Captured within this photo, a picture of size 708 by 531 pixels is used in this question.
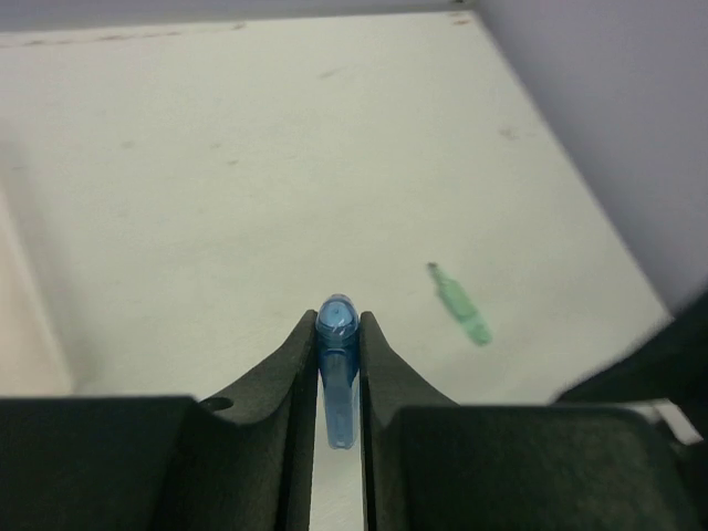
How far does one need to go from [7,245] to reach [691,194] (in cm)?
83.6

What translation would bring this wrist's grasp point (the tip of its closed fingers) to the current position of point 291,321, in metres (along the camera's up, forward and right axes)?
(-0.030, 0.296, -0.063)

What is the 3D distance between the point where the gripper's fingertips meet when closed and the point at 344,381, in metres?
0.02

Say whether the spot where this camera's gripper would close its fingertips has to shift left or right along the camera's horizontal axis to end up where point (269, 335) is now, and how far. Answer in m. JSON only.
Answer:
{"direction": "left", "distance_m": 0.083}

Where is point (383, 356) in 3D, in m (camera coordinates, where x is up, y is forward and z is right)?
(-0.021, 0.102, 0.005)

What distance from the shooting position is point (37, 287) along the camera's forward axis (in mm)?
372

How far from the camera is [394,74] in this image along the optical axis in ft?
2.09

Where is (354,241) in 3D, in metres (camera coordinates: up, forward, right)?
(0.032, 0.506, -0.007)

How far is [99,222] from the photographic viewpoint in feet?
1.35

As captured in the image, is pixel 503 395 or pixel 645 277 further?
pixel 645 277

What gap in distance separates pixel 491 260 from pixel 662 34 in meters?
0.40

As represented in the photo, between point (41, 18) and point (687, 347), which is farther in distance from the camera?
point (41, 18)

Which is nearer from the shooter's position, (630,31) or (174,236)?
(174,236)

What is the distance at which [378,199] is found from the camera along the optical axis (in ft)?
1.77

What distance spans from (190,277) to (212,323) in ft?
0.17

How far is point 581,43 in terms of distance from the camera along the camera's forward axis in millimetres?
684

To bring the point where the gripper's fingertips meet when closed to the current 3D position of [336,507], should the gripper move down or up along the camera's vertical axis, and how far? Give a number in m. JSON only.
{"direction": "down", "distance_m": 0.195}

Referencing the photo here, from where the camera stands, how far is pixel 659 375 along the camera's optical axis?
20.9 centimetres

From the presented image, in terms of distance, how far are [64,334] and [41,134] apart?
208mm

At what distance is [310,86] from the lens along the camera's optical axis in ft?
1.88

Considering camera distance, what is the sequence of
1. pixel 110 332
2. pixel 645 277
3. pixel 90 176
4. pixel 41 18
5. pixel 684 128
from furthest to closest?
pixel 645 277
pixel 684 128
pixel 41 18
pixel 90 176
pixel 110 332

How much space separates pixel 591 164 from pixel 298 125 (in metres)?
0.50

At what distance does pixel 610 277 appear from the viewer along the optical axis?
64.2cm

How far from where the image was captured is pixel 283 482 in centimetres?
6.6

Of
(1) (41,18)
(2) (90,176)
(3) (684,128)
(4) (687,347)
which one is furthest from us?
(3) (684,128)

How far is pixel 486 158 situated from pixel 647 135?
25.0 centimetres

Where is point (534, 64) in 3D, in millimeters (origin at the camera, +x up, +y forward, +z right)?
(363, 760, 310)
